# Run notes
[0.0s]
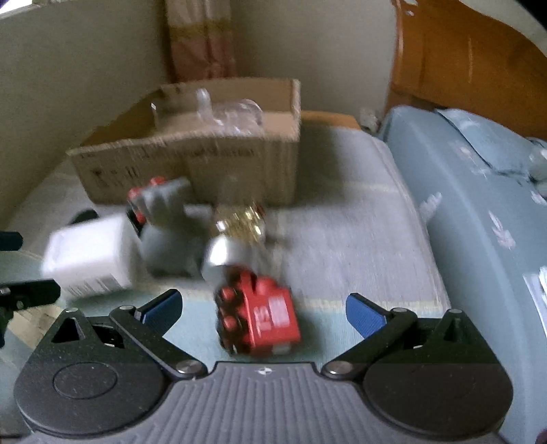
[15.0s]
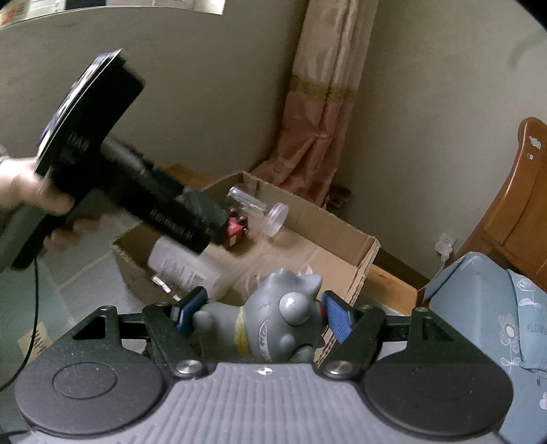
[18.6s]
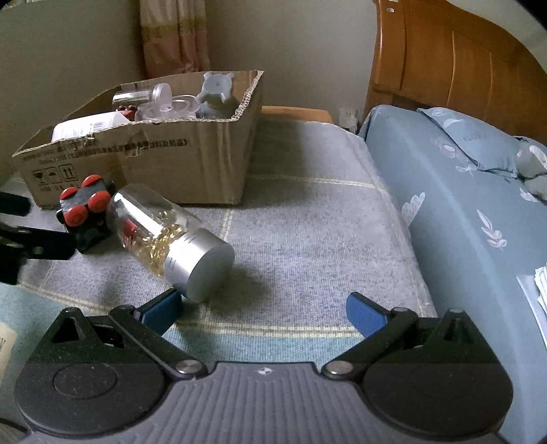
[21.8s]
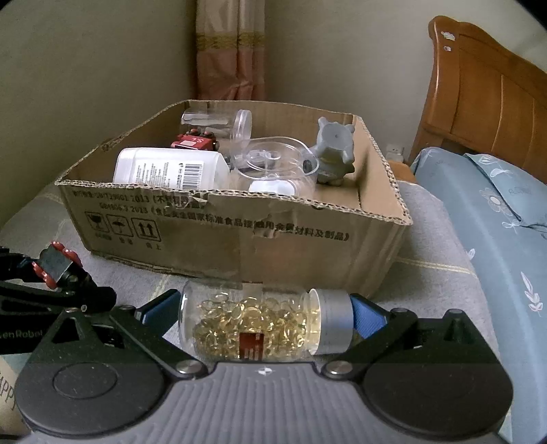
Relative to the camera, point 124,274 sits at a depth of 0.18 meters.
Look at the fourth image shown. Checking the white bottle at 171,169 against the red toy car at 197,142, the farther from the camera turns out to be the red toy car.
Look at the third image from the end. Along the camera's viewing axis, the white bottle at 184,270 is 0.25 meters out.
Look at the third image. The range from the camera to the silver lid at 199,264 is 0.12 meters.
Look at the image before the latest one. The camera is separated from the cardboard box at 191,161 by 0.17 meters.
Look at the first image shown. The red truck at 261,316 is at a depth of 0.15 meters.
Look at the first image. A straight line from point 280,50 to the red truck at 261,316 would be 1.18 meters long.
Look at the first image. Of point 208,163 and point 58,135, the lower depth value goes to point 208,163.
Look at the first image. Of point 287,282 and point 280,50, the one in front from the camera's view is point 287,282.
